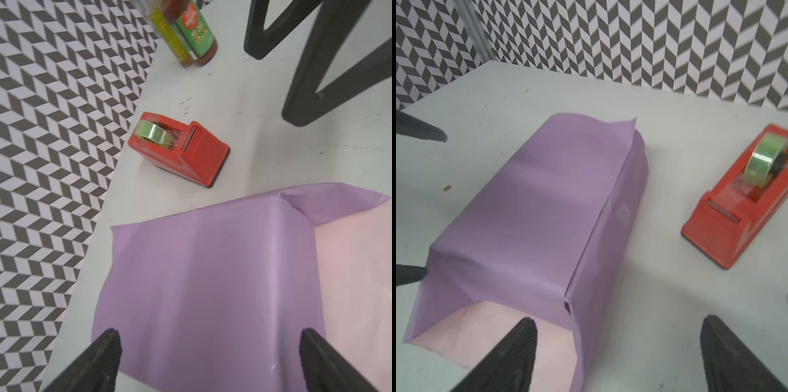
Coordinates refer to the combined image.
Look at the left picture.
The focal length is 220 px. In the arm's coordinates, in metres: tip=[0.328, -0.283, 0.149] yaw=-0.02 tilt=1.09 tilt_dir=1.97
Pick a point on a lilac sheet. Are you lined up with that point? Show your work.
Lilac sheet: pixel (207, 271)
Going straight down, the gripper lands at: (251, 331)
Offset right in the picture ≈ -0.031 m
Offset up in the picture ≈ 0.037 m
Picture right, in the arm's axes = (cos(yaw), sin(yaw)) = (cos(-0.02), sin(-0.02)) = (1.000, -0.020)
Picture up, in the arm's axes = (-sin(yaw), cos(yaw)) = (0.020, 1.000)
Move = offset right × picture right + offset up × picture up = -0.031 × (1.000, -0.020) + 0.037 × (0.020, 1.000) = (-0.030, 0.038) m
New position = tip + move = (0.328, -0.283) + (-0.030, 0.038) = (0.298, -0.245) m
Length of the move = √((-0.030)² + 0.038²) = 0.048 m
Lined up (within 0.02 m)? 0.048 ≥ 0.02, so no
